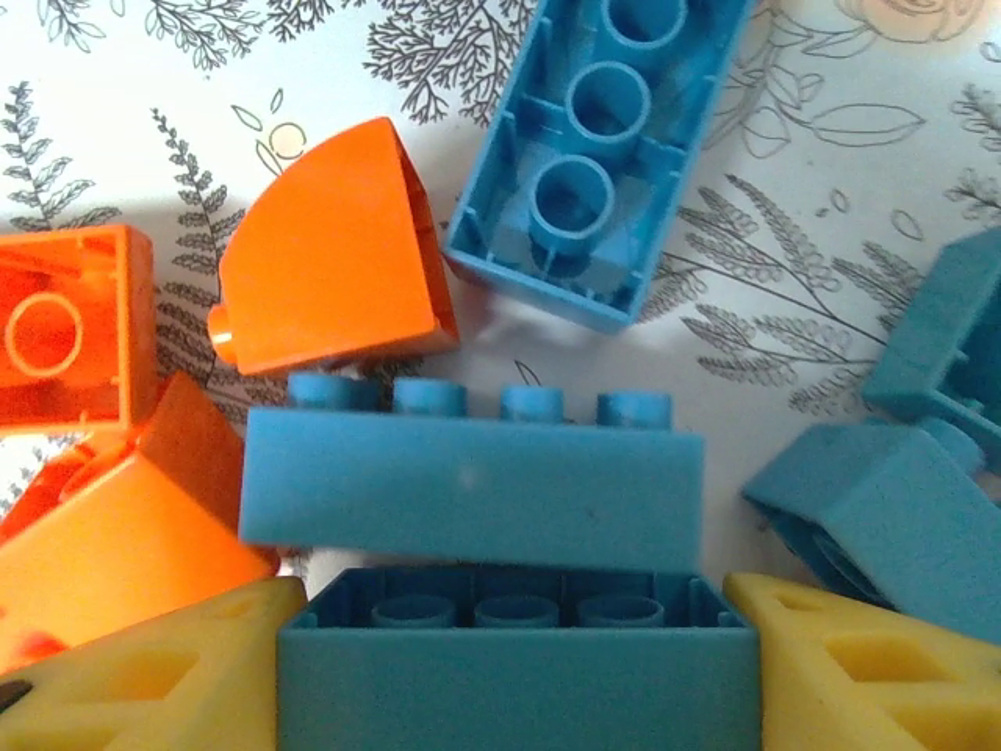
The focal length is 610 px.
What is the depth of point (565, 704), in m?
0.070
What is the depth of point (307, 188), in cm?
8.6
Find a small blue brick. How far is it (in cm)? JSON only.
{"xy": [423, 477], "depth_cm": 8.3}
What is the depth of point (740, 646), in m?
0.073
